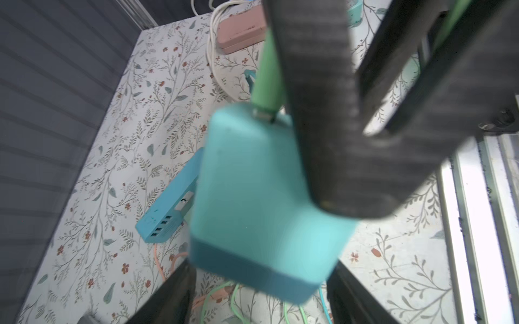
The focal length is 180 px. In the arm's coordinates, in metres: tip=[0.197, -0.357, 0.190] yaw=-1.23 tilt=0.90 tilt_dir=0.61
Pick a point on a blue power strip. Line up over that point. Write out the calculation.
Blue power strip: pixel (159, 223)
Spot straight below the gripper: (259, 264)
Offset right in the image ≈ -0.199 m
Offset up in the image ≈ 0.034 m
Image right, in the arm's axes = (cos(yaw), sin(yaw)) = (cos(-1.23), sin(-1.23)) = (0.334, -0.942)
Image up, in the arm's axes = (-sin(yaw), cos(yaw)) = (0.942, 0.334)
Move = offset right × image right + offset up × image up = -0.199 × (0.334, -0.942) + 0.034 × (0.942, 0.334) = (-0.034, 0.199) m
Goal = tip + move = (0.197, -0.357) + (-0.034, 0.199) = (0.163, -0.158) m
Distance to move = √((-0.034)² + 0.199²) = 0.202 m
Lined up before the move (within 0.02 m)? 0.202 ≥ 0.02, so no
